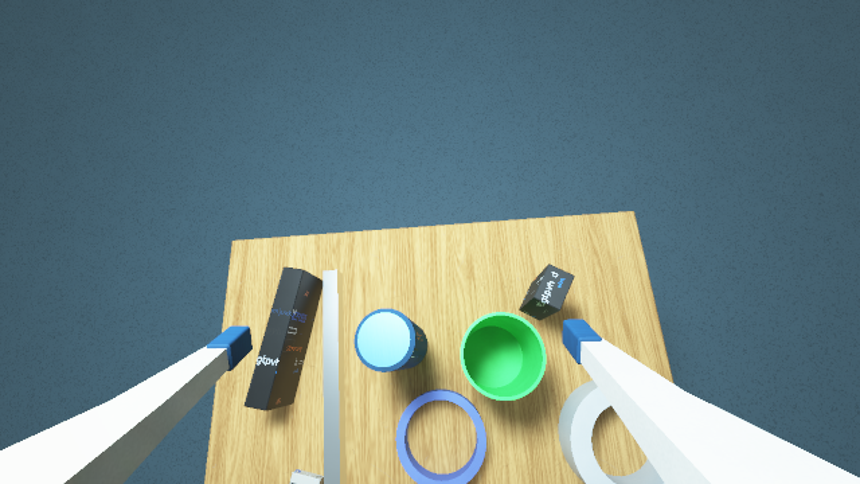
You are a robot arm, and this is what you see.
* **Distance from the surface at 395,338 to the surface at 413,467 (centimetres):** 16.5
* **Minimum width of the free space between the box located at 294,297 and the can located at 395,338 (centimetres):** 9.0
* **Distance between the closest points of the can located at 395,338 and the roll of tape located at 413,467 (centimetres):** 3.1
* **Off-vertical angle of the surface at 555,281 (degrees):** 90
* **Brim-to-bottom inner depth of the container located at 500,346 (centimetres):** 10.9
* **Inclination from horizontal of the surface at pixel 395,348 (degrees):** 0
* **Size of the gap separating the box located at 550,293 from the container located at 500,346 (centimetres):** 2.5
